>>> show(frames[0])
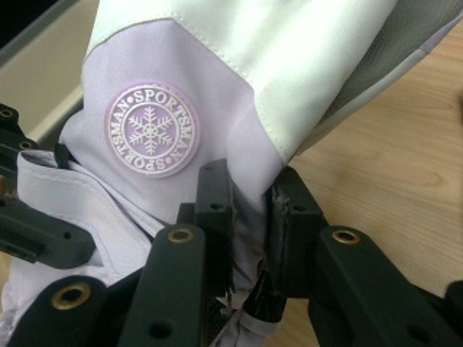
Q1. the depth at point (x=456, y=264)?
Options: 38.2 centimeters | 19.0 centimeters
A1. 19.0 centimeters

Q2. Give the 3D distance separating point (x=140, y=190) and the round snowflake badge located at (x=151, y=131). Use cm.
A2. 1.9 centimeters.

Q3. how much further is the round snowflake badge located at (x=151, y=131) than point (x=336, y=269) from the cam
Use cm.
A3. 2.3 centimeters.

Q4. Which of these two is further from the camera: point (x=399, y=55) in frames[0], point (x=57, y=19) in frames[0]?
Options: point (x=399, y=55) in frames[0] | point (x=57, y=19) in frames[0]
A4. point (x=57, y=19) in frames[0]

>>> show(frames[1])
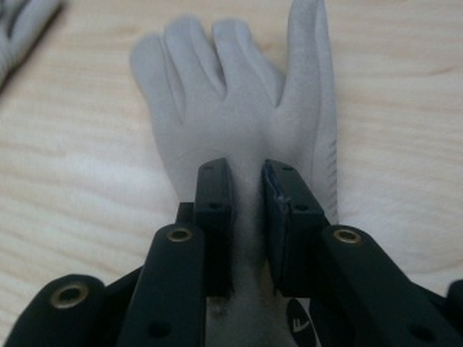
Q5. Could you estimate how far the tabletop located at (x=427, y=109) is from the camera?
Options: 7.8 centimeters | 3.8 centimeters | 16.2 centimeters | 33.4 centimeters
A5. 16.2 centimeters

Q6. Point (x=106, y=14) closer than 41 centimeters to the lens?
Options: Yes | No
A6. Yes

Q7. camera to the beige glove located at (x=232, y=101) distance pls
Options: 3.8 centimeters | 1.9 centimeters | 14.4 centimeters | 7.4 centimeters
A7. 14.4 centimeters

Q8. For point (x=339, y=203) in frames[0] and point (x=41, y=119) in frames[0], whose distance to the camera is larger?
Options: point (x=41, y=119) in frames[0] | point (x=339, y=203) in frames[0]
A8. point (x=41, y=119) in frames[0]

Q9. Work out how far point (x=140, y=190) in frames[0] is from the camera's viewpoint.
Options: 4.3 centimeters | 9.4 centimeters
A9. 9.4 centimeters

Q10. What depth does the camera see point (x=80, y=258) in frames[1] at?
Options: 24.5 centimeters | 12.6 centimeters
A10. 12.6 centimeters

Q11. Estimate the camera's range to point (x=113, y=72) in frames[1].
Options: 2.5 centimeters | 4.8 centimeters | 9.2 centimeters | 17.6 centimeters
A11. 17.6 centimeters

